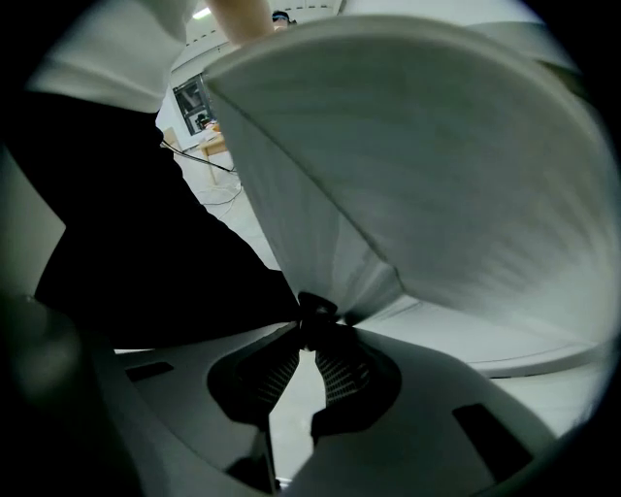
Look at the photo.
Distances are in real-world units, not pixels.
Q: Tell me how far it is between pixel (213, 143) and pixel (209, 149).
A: approx. 9.5 cm
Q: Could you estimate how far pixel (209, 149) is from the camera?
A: approx. 104.7 cm
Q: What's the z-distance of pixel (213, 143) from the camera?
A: approx. 100.0 cm
